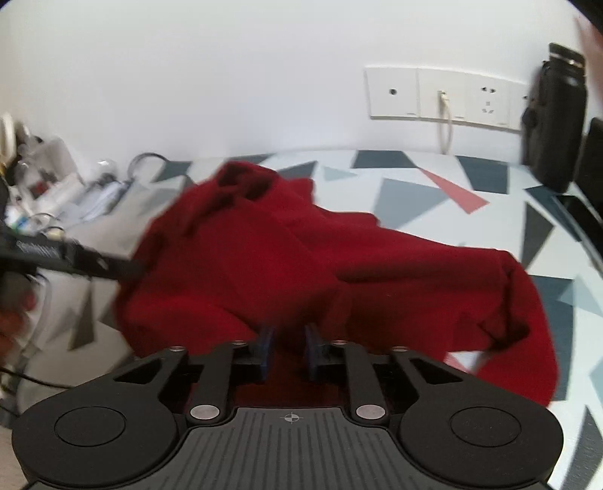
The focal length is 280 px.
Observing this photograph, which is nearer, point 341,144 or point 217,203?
point 217,203

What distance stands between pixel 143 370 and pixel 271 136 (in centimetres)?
50.7

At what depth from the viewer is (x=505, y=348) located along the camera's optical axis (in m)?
0.167

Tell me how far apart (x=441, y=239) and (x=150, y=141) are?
24.86 inches

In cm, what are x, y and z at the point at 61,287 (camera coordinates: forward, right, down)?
(36.6, -38.1, 4.1)

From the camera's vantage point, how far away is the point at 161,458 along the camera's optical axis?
39 millimetres

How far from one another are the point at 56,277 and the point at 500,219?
704mm

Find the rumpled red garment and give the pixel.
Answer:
(320,271)

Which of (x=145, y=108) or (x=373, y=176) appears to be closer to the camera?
(x=373, y=176)

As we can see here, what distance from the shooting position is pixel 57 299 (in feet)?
1.140

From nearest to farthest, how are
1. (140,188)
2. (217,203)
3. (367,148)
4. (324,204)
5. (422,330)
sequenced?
(422,330) < (217,203) < (324,204) < (367,148) < (140,188)

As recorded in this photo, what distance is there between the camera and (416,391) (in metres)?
0.060

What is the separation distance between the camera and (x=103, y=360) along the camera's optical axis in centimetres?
25.6

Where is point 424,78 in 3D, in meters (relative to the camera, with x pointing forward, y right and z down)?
(0.337, 0.215, -0.290)

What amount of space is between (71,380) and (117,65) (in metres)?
0.619

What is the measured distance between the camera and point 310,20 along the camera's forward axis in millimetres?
321

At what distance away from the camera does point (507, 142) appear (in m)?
0.352

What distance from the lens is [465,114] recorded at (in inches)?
13.85
